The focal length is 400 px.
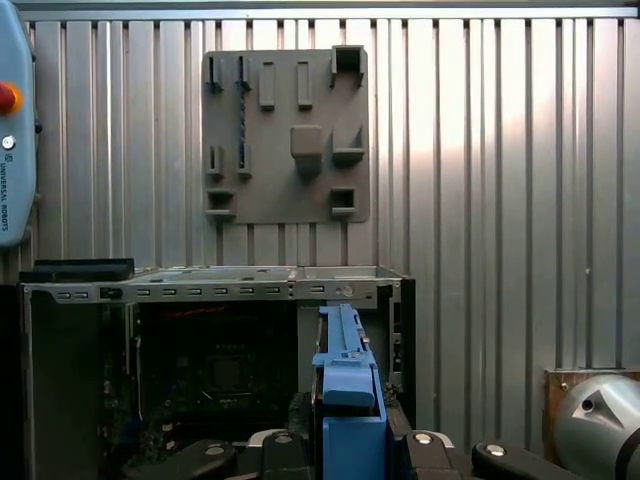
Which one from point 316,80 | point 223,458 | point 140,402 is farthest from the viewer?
point 316,80

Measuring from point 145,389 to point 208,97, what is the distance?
1.150 ft

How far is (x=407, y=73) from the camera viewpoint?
1.640 feet

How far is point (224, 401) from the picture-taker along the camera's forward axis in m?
0.49

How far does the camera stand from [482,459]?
102 millimetres

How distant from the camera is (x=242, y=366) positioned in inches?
19.19

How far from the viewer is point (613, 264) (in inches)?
19.88

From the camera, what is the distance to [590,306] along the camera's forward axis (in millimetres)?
506

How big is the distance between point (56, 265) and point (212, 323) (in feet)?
0.60

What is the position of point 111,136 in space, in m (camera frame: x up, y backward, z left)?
(0.137, -0.498, 0.265)

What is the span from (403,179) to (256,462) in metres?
0.44

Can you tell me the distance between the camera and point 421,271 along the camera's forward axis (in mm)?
503

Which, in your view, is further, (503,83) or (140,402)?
(503,83)

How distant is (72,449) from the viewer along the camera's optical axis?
0.42m

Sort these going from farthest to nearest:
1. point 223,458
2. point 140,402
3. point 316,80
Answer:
point 316,80
point 140,402
point 223,458

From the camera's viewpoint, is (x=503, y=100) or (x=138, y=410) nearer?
(x=138, y=410)

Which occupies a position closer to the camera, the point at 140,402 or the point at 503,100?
the point at 140,402

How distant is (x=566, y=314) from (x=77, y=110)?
67.8 centimetres

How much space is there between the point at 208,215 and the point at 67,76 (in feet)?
0.83

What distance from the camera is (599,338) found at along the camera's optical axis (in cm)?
50.7

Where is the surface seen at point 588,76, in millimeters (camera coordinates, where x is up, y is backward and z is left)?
(215, -500, -343)

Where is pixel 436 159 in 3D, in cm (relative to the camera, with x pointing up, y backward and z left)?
(10.8, -50.1, -14.8)

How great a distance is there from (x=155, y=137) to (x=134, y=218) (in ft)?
0.35
